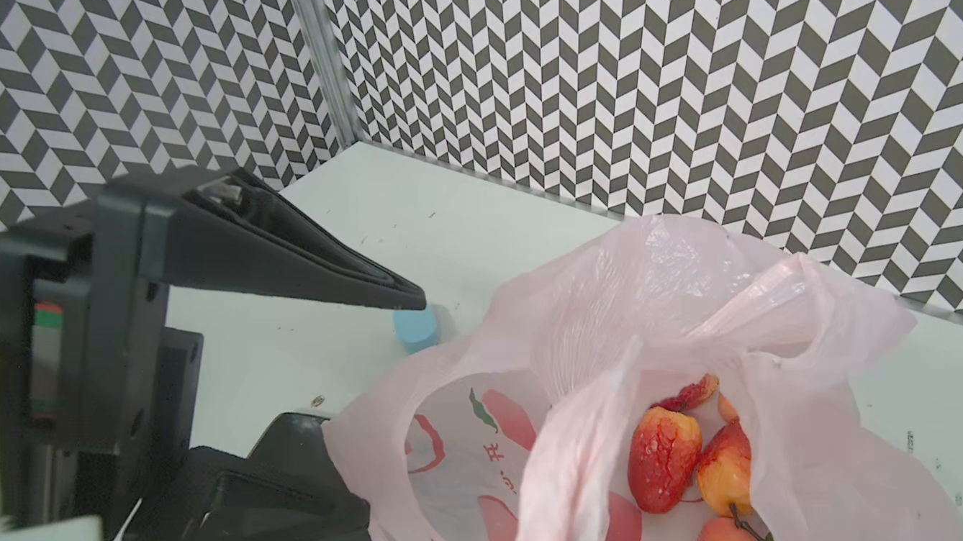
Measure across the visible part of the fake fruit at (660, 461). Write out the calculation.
Actual span ≈ 7.2 cm
Opposite edges: (644, 511), (677, 412)
Apparent span = √((677 - 644)² + (511 - 412)²) = 104 px
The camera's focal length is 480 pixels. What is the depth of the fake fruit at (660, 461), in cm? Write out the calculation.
Depth = focal length · actual span / apparent span = 480 · 7.2 / 104 = 33.2 cm
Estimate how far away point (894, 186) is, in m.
0.442
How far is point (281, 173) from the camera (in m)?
0.753
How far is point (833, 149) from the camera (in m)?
0.451
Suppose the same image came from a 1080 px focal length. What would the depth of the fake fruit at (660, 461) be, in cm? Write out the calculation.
Depth = focal length · actual span / apparent span = 1080 · 7.2 / 104 = 74.8 cm
